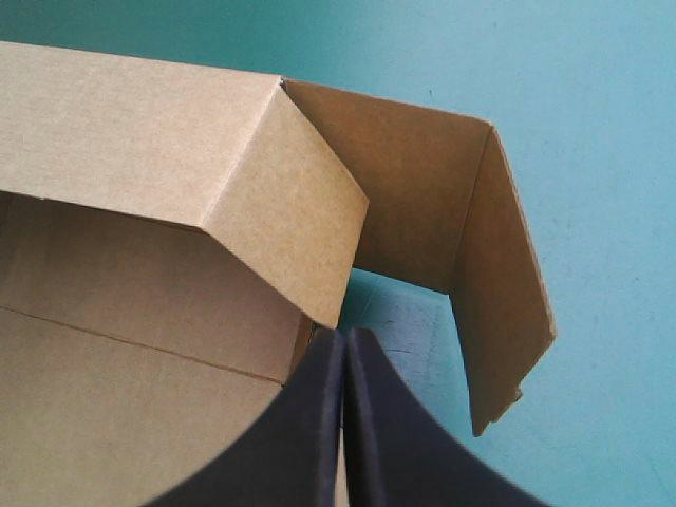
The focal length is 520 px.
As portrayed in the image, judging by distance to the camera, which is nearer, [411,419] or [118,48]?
[411,419]

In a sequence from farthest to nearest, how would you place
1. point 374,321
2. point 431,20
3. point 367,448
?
point 431,20, point 374,321, point 367,448

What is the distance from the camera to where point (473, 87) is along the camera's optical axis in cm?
45.4

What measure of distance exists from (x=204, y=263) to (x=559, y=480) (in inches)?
10.92

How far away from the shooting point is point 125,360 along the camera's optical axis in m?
0.333

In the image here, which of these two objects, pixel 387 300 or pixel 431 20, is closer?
pixel 387 300

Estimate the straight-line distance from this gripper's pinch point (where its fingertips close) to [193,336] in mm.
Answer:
234

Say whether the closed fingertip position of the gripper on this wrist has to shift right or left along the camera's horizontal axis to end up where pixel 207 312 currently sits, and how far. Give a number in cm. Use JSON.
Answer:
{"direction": "left", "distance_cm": 8.5}

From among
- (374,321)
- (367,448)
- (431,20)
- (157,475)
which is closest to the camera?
(367,448)

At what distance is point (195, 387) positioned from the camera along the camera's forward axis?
324 mm

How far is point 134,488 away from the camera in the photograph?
1.009 feet

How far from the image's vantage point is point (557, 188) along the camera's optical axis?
41.5 centimetres

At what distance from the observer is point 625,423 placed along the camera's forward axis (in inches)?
14.03

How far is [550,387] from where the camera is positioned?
1.214ft

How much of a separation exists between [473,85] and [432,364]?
9.47 inches

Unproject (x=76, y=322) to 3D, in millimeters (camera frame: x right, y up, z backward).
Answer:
(-170, -61, -345)

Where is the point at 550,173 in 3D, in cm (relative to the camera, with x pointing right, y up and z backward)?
(17.1, 4.4, -41.9)

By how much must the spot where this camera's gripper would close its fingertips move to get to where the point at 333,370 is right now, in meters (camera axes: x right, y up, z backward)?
(-0.002, 0.006, 0.025)

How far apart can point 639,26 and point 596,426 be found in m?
0.331

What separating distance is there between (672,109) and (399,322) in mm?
278

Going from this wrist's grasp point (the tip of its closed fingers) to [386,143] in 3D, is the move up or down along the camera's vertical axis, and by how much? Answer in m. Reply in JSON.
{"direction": "up", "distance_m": 0.075}

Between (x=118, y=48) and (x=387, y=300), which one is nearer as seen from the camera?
(x=387, y=300)

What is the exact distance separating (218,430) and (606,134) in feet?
1.198

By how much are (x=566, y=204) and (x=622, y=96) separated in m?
0.107

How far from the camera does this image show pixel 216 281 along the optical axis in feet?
1.126

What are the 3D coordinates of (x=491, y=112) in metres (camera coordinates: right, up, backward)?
(0.131, 0.099, -0.444)

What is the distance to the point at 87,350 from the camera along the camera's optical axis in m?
0.338
